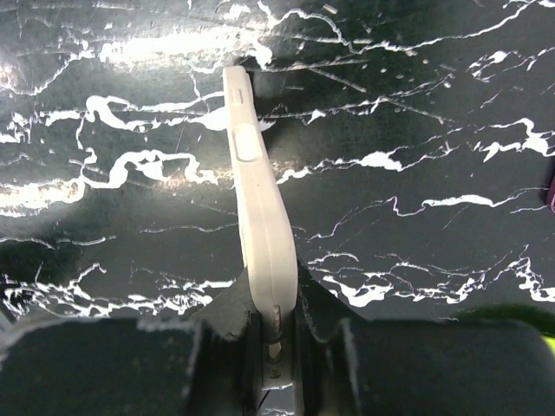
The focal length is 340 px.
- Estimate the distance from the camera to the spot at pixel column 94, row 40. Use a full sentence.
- The spot at pixel column 94, row 40 sits 0.195 meters from the camera.
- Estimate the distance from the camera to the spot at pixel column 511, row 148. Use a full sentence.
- The spot at pixel column 511, row 148 sits 0.214 meters from the camera.
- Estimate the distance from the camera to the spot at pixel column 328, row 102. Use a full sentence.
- The spot at pixel column 328, row 102 sits 0.206 meters from the camera.
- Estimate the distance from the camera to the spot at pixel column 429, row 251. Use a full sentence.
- The spot at pixel column 429, row 251 sits 0.263 meters from the camera.
